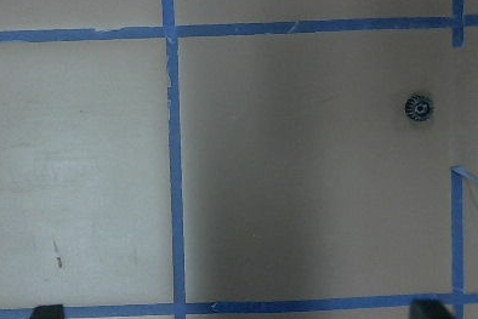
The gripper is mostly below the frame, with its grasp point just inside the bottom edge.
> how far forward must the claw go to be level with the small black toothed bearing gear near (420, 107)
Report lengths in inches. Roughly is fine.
13 in
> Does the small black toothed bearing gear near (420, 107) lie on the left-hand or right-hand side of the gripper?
right
